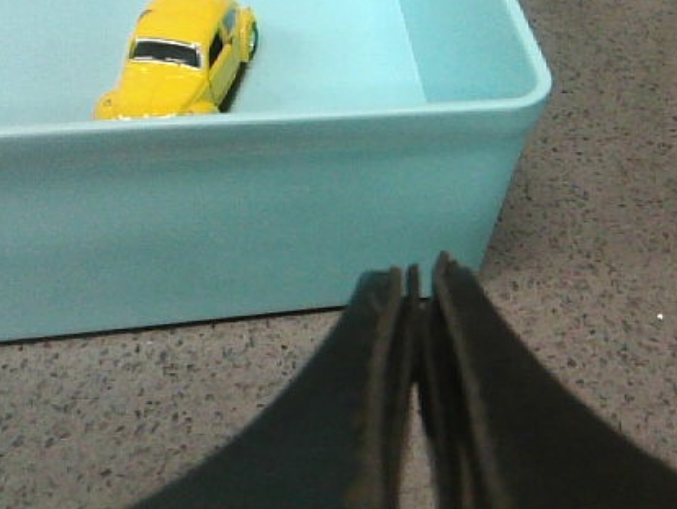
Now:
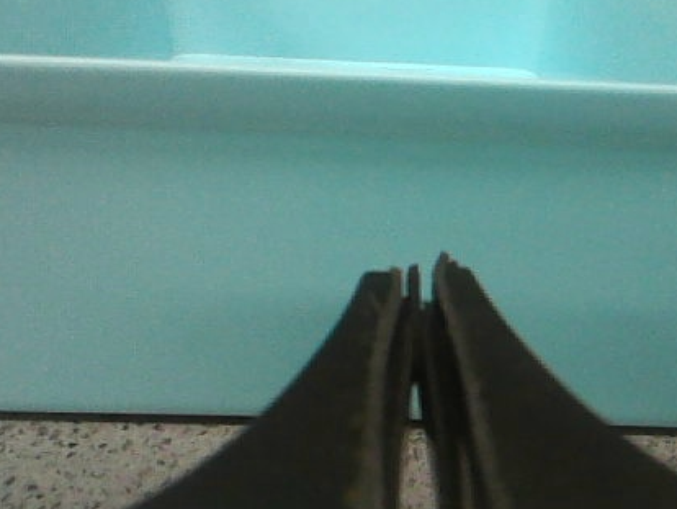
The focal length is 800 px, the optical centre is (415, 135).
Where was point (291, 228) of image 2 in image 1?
[125, 218]
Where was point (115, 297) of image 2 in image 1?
out of view
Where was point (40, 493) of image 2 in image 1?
out of view
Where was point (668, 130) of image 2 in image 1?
[412, 135]
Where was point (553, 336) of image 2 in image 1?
[347, 257]
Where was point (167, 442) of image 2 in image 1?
[56, 353]
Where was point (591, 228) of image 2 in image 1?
[364, 195]
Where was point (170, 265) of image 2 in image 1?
[30, 250]
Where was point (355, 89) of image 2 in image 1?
[157, 132]
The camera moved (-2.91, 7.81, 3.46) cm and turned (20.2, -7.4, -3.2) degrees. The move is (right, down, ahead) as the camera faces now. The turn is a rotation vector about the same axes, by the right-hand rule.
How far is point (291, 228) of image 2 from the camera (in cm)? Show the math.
Match in image 1: (125, 218)
Lens distortion: small
With the camera's turn undone = (125, 218) rotated by (-20.2, 7.4, 3.2) degrees = (203, 502)
Disparity in y = 502 - 228 = 274 px
Pixels from centre = 502 - 135 = 367 px
Depth = (focal length * move down - pixels from centre * move ahead) / disparity = (800 * 7.81 - 367 * 3.46) / 274 = (6248 - 1269.82) / 274 = 4978.18 / 274 = 18.2 cm
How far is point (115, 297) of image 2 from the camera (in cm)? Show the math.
Match in image 1: out of view, so can't triangulate
Depth ~ 18.9 cm
